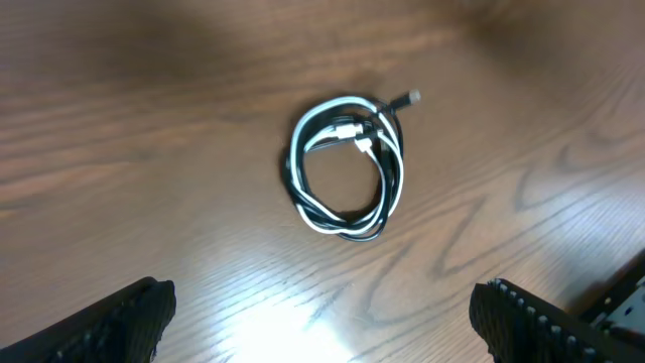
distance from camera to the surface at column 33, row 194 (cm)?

24.3 cm

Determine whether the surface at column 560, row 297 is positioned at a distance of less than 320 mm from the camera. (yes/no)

no

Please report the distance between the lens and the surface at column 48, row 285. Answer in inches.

9.6 in

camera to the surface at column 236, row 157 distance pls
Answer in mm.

293 mm

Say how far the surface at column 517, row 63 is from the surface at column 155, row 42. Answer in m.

0.410 m

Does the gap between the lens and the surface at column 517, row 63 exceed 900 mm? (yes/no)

no

